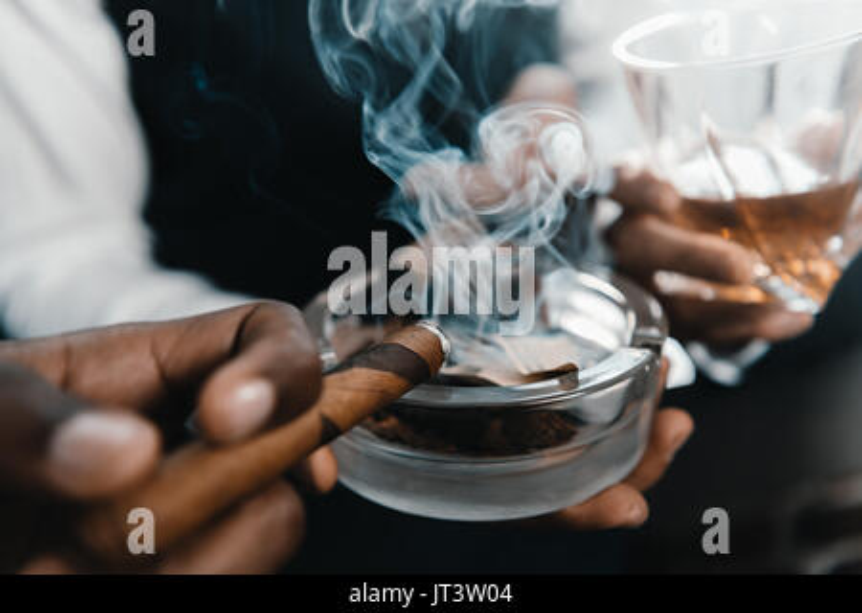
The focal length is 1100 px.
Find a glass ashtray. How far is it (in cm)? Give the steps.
Pixel: (520, 422)
Edge pixels: (347, 487), (657, 357)
Size in the image = sqrt((657 - 347)^2 + (487 - 357)^2) = 336 px
True size ≈ 10.6 cm
Distance from the camera = focal length * true size / size in the image = 1100 * 10.6 / 336 = 34.7 cm
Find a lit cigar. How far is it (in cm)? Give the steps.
Pixel: (267, 453)
Edge pixels: (90, 548), (447, 341)
Size in the image = sqrt((447 - 90)^2 + (548 - 341)^2) = 413 px
True size ≈ 10.4 cm
Distance from the camera = focal length * true size / size in the image = 1100 * 10.4 / 413 = 27.7 cm
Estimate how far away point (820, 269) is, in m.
0.422
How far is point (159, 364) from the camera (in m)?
0.325
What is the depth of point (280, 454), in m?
0.280
